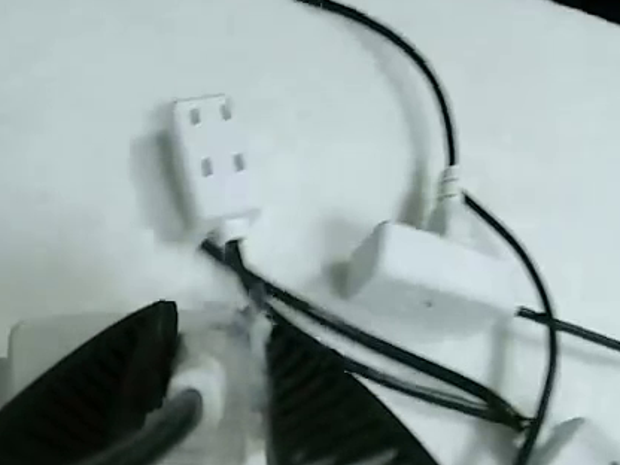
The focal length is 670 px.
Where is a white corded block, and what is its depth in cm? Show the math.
Position in the image: (422, 280)
Edges: (351, 255), (513, 312)
Apparent size = √((513 − 351)² + (312 − 255)²) = 172 px
Actual size ≈ 5.6 cm
Distance from the camera = focal length × actual size / apparent size = 670 × 5.6 / 172 = 21.8 cm
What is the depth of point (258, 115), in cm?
27.2
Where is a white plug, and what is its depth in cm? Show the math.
Position in the image: (210, 140)
Edges: (202, 98), (228, 240)
Apparent size = √((228 − 202)² + (240 − 98)²) = 144 px
Actual size ≈ 5.3 cm
Distance from the camera = focal length × actual size / apparent size = 670 × 5.3 / 144 = 24.7 cm
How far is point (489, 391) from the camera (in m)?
0.225
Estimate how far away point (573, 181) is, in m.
0.275
